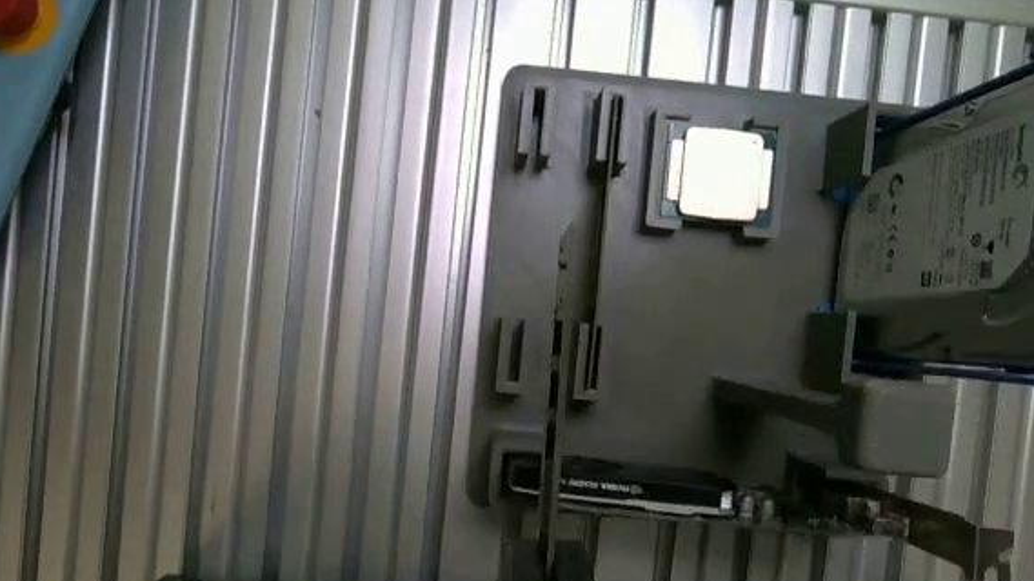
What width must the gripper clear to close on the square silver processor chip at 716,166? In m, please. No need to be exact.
0.05 meters
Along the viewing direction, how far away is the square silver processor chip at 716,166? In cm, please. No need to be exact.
34 centimeters
